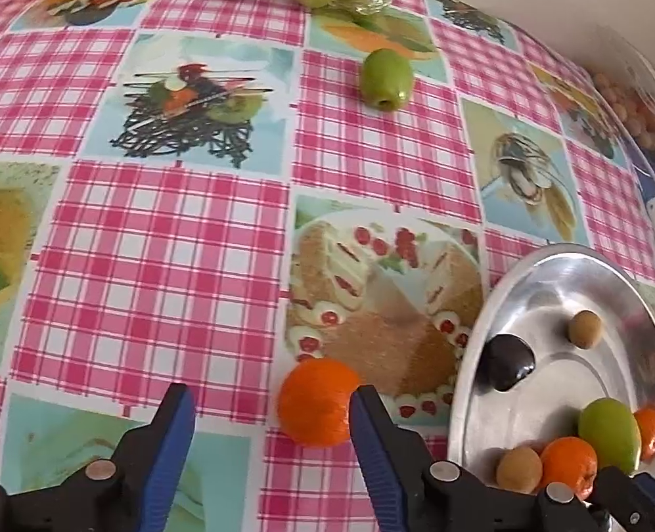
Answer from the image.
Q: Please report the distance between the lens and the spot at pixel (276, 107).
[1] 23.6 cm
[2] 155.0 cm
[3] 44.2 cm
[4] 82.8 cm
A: [1]
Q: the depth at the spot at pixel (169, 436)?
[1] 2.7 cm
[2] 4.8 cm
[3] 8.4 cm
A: [3]
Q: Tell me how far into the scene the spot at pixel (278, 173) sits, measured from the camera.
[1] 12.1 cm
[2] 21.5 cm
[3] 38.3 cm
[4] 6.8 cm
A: [2]
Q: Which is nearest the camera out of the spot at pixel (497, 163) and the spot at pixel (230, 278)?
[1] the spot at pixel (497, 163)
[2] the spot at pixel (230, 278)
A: [2]
